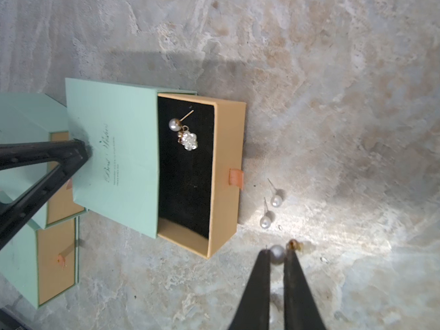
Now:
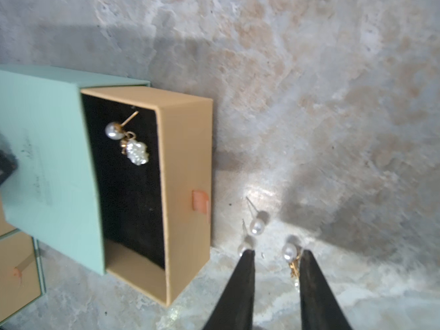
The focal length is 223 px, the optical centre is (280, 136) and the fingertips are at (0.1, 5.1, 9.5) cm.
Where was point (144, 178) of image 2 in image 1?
[191, 162]
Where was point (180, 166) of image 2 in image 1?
[225, 147]
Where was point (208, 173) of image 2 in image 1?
[240, 159]
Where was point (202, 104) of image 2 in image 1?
[240, 105]
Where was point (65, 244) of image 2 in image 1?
[125, 216]
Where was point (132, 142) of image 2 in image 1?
[187, 133]
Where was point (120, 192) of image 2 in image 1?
[170, 175]
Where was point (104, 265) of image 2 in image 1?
[156, 230]
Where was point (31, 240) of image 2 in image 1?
[74, 229]
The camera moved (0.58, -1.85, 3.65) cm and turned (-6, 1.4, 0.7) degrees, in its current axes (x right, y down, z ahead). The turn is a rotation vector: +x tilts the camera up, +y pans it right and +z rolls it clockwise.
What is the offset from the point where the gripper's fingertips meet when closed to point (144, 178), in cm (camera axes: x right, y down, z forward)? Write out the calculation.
Match in image 1: (191, 162)
Lens distortion: small
Corrected for the turn = (191, 162) rotated by (6, -1.4, -0.7) degrees = (185, 140)
Shift in x = 185 - 144 = 41 px
Pixels from centre = 185 - 280 = -95 px
Depth = (focal length × move right - pixels from centre × move ahead) / shift = (223 × 0.58 - (-95) × 3.65) / 41 = (129.34 - (-346.75)) / 41 = 476.09 / 41 = 11.6 cm
Right of the camera = (x - centre x) × depth / focal length = (144 - 280) × 11.6 / 223 = -7.1 cm
Down from the camera = (y - centre y) × depth / focal length = (178 - 136) × 11.6 / 223 = 2.2 cm
Offset = (right, down, depth) - fingertips = (-7.1, 2.2, 11.6) - (0.1, 5.1, 9.5) = (-7.2, -2.9, 2.1) cm
Between the fingers? no
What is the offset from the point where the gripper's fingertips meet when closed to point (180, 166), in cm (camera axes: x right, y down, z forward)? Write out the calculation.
Match in image 1: (225, 147)
Lens distortion: small
Corrected for the turn = (225, 147) rotated by (6, -1.4, -0.7) degrees = (219, 124)
Shift in y = 124 - 166 = -42 px
Pixels from centre = 124 - 136 = -12 px
Depth = (focal length × move down - pixels from centre × move ahead) / shift = (223 × (-1.85) - (-12) × 3.65) / (-42) = (-412.55 - (-43.8)) / (-42) = -368.75 / (-42) = 8.8 cm
Right of the camera = (x - centre x) × depth / focal length = (180 - 280) × 8.8 / 223 = -3.9 cm
Down from the camera = (y - centre y) × depth / focal length = (166 - 136) × 8.8 / 223 = 1.2 cm
Offset = (right, down, depth) - fingertips = (-3.9, 1.2, 8.8) - (0.1, 5.1, 9.5) = (-4.0, -3.9, -0.7) cm
Between the fingers? no
